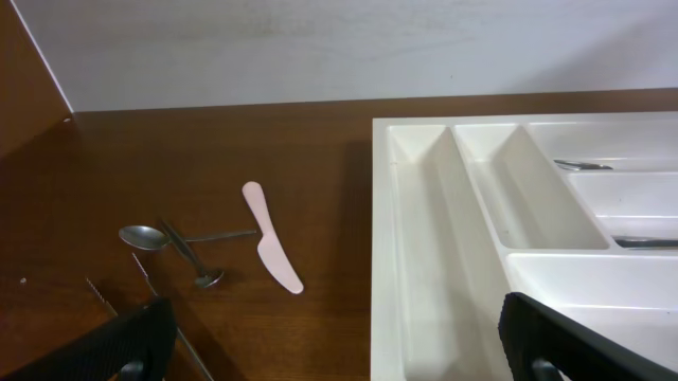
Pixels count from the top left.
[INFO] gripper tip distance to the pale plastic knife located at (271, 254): 9.3 in
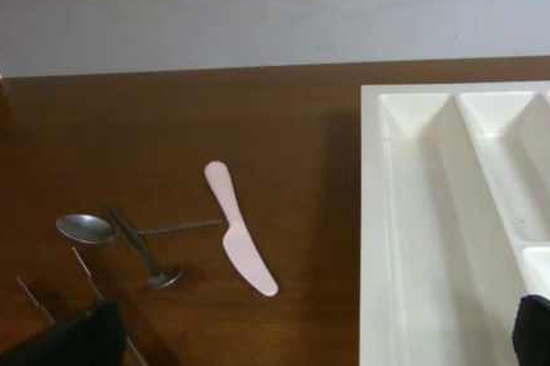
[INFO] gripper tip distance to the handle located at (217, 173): 12.8 in
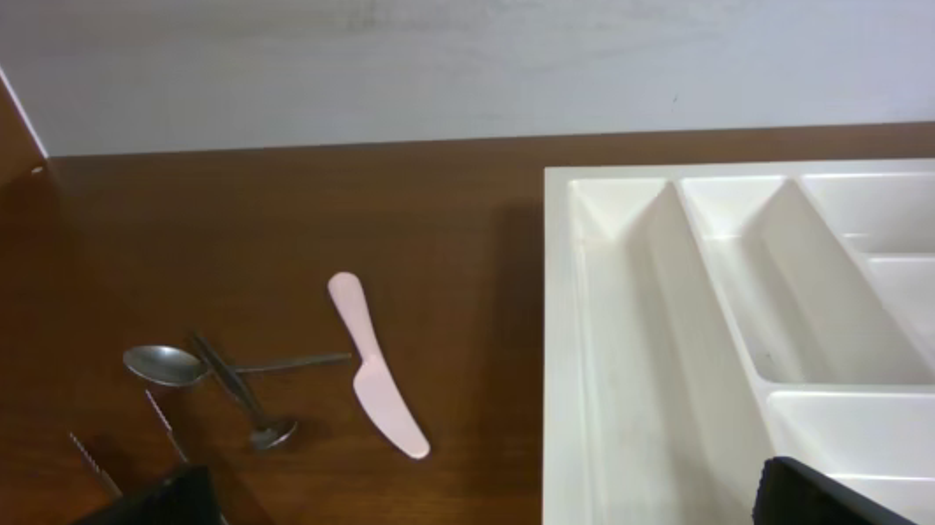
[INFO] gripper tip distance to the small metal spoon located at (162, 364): 12.7 in
